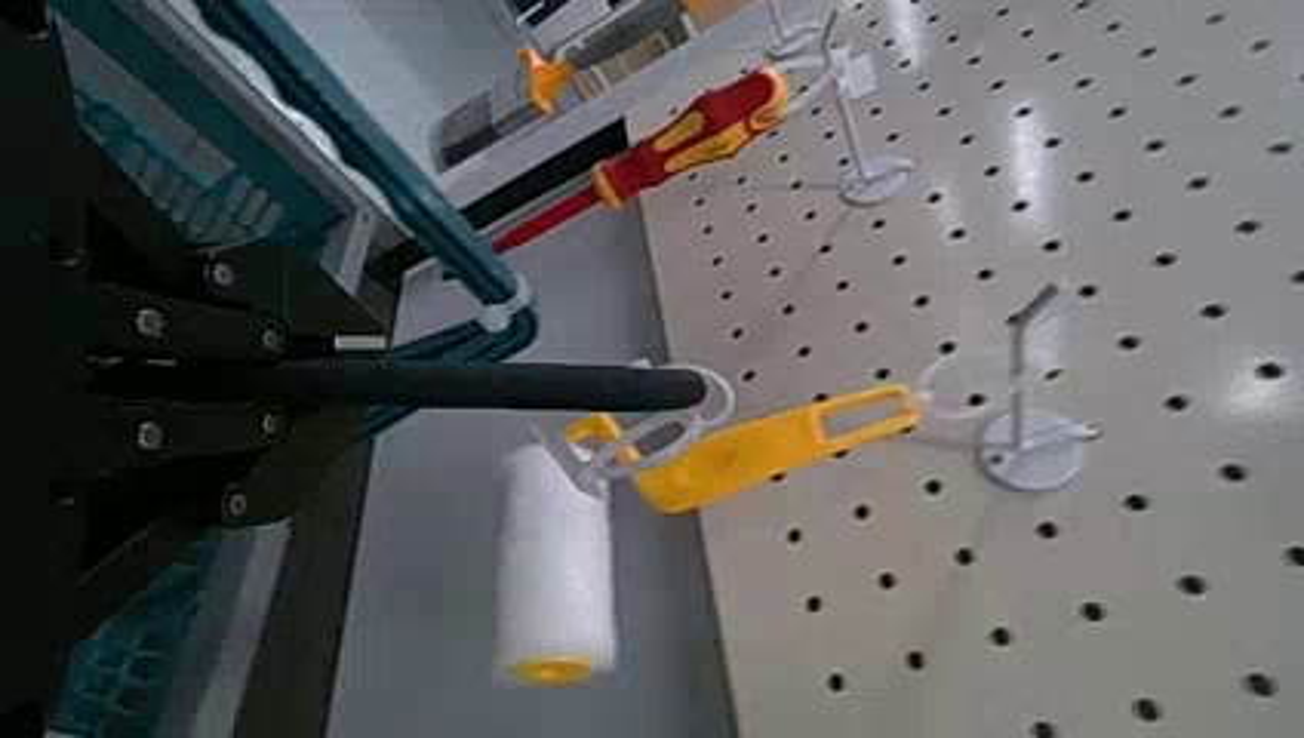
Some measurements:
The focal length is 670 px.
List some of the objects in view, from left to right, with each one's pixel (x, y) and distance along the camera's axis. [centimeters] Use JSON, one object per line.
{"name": "red yellow screwdriver", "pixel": [718, 124], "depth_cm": 30.6}
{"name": "white metal pegboard hook", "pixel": [788, 38], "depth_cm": 46.6}
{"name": "white metal pegboard hook", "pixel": [871, 179], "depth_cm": 35.6}
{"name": "white metal pegboard hook", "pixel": [1025, 447], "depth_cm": 24.4}
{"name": "white pegboard", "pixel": [1145, 158], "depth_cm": 28.9}

